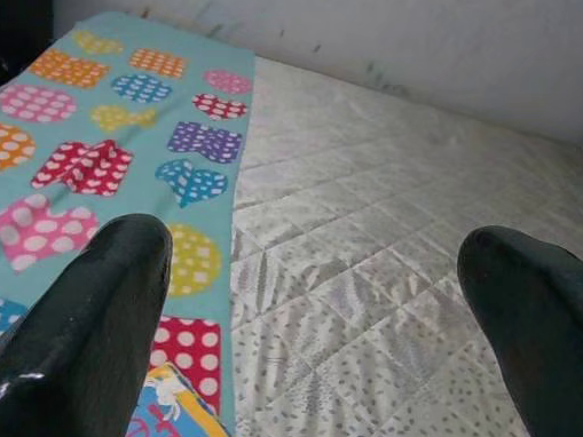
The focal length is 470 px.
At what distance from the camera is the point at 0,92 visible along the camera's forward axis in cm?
81.4

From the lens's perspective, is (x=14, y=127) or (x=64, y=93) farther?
(x=64, y=93)

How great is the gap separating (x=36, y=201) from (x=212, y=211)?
0.243 meters

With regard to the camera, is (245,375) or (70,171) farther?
(70,171)

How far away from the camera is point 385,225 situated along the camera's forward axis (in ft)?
2.769

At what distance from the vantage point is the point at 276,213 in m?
0.780

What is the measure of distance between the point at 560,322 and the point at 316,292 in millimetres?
589

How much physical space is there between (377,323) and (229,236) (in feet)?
0.801

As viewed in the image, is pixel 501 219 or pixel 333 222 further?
pixel 501 219

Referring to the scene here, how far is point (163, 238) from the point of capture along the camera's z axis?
0.310 ft

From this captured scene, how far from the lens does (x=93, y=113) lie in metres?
0.852

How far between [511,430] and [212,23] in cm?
128.0

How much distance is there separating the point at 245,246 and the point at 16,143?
0.395m

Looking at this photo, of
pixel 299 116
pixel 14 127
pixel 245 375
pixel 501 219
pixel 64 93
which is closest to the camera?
pixel 245 375

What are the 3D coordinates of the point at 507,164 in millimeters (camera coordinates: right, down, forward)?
(601, -151, 1299)

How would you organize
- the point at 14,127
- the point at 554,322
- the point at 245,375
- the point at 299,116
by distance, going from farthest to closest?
the point at 299,116, the point at 14,127, the point at 245,375, the point at 554,322

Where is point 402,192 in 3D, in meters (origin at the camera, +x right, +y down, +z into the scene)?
(0.229, -0.053, 0.968)

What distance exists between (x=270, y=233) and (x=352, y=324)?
0.193 m

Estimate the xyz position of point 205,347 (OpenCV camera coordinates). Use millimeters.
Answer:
(-96, 144, 523)

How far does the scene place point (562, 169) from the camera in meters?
1.396

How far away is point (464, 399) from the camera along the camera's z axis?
22.57 inches

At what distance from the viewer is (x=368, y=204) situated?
892 mm

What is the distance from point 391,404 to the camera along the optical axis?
53.9 cm
